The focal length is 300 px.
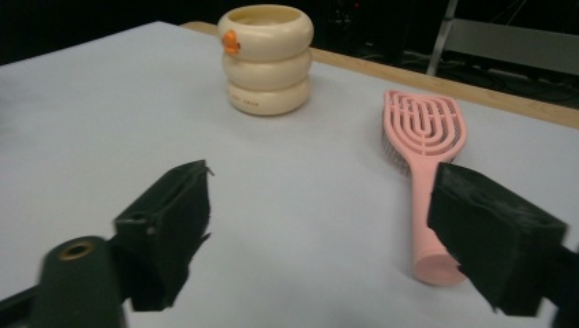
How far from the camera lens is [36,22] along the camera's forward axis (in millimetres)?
650

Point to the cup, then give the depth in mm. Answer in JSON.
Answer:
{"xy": [266, 58], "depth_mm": 296}

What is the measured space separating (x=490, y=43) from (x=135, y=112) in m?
1.608

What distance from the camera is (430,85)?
0.446 metres

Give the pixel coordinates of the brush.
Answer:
[428,170]

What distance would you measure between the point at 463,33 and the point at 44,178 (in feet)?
5.597

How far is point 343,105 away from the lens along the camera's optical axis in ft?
1.190

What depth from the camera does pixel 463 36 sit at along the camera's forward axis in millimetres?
1438

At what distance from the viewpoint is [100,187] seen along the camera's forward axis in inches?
10.25

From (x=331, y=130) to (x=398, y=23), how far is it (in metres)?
1.568

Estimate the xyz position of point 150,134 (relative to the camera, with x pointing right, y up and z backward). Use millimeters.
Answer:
(-149, 31, -320)

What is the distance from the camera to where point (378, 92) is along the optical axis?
0.388 meters

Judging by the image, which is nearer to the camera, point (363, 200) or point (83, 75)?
point (363, 200)

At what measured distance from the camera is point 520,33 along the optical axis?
1287 mm

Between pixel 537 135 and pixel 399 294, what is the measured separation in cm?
25.7

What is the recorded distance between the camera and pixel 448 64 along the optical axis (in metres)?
1.827

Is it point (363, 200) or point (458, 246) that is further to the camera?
point (363, 200)

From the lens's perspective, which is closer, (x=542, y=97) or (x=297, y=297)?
(x=297, y=297)

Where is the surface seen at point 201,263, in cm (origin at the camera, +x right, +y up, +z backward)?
(-6.1, -6.9, -20.5)
